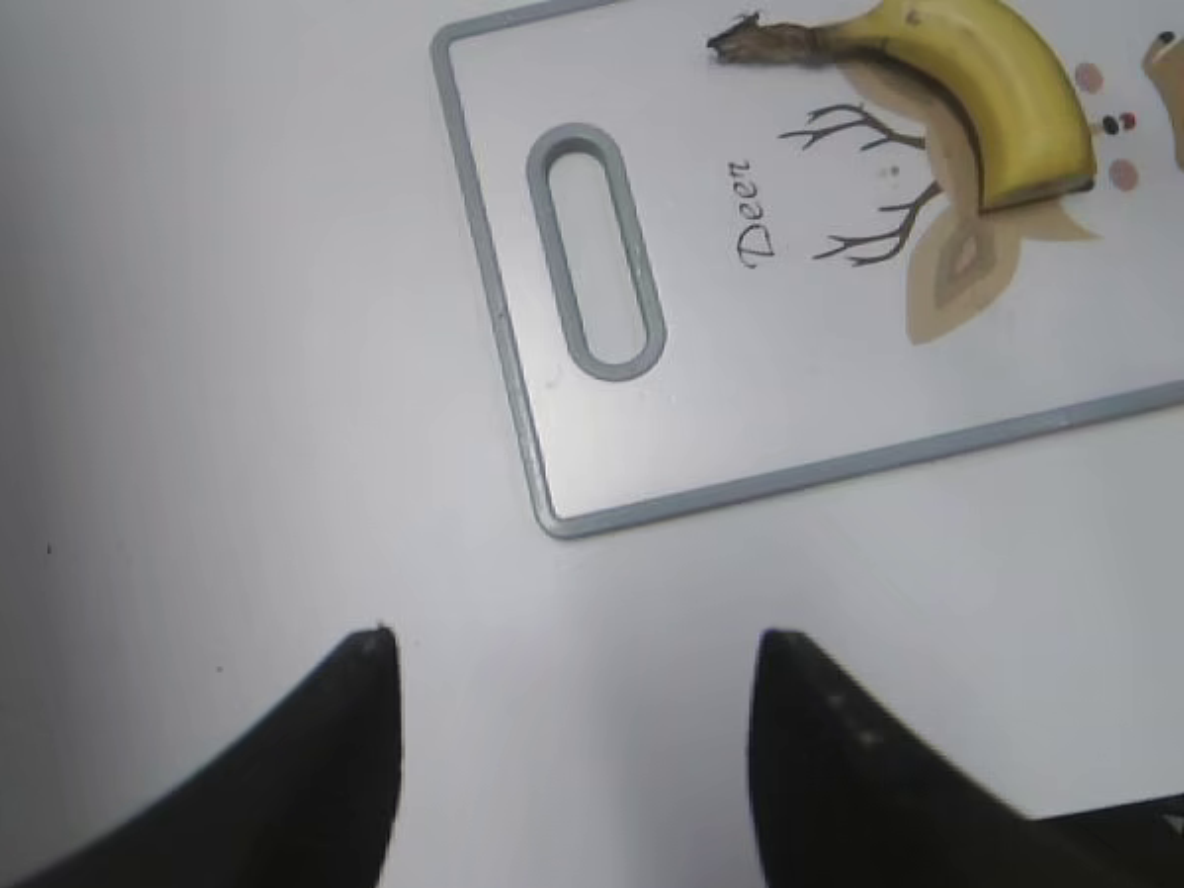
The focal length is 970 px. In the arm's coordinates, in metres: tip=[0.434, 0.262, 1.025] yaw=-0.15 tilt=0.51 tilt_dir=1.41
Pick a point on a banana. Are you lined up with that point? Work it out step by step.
Banana: at (975, 48)
Spot straight below the gripper: (559, 627)
Error right in the picture ≈ 0.153 m
Error up in the picture ≈ 0.218 m
Picture right, in the arm's axes = (cos(yaw), sin(yaw)) = (cos(-0.15), sin(-0.15)) = (0.989, -0.149)
Picture up, in the arm's axes = (-sin(yaw), cos(yaw)) = (0.149, 0.989)
Move = error right · picture right + error up · picture up = 0.153 · (0.989, -0.149) + 0.218 · (0.149, 0.989) = (0.184, 0.193) m
Goal = tip + move = (0.434, 0.262) + (0.184, 0.193) = (0.618, 0.455) m
Length of the move = √(0.184² + 0.193²) = 0.267 m
Lined up (within 0.02 m)? 0.267 ≥ 0.02, so no
